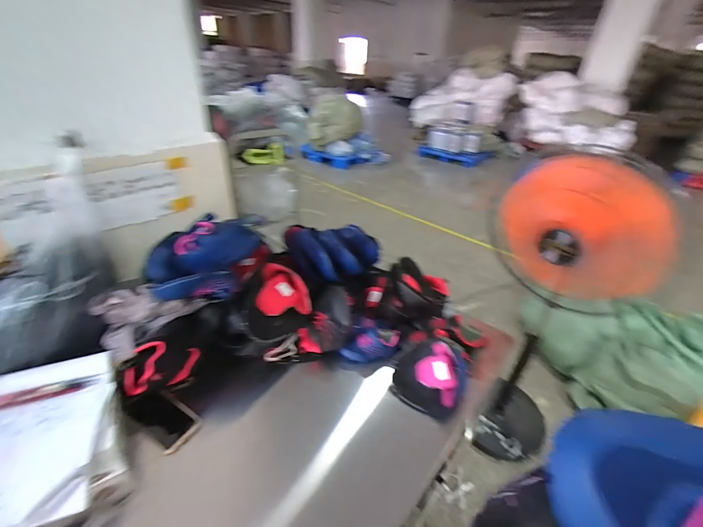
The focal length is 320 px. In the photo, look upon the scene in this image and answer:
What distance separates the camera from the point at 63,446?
587 mm

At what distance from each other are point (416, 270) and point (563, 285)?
506mm

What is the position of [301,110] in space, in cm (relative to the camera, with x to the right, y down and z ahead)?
(-19.8, -60.2, 126.9)

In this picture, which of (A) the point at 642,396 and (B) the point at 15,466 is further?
(A) the point at 642,396

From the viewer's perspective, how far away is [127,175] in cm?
73.0

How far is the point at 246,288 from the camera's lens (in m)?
0.778

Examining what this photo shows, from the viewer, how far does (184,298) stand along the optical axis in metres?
0.750

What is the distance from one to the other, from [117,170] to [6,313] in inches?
13.40

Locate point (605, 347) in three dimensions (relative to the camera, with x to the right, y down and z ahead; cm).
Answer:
(130.6, 43.4, 165.9)

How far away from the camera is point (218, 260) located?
0.739m

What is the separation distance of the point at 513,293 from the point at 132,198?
81.52 inches

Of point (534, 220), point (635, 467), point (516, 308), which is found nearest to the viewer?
point (635, 467)

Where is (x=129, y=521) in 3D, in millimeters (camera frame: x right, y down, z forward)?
(-756, 878, 1096)

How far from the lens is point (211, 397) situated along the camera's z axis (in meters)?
0.865

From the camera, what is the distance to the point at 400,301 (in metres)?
0.897

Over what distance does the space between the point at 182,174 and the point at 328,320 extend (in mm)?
537

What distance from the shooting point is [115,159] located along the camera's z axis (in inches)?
27.32

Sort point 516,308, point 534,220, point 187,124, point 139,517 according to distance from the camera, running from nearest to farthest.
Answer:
point 187,124 < point 534,220 < point 139,517 < point 516,308

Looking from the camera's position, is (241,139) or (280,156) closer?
(241,139)

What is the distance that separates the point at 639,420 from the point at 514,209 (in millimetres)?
826

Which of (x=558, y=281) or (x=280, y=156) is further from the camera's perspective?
(x=280, y=156)

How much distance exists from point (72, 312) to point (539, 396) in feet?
6.781

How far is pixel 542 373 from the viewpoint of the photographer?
5.914ft
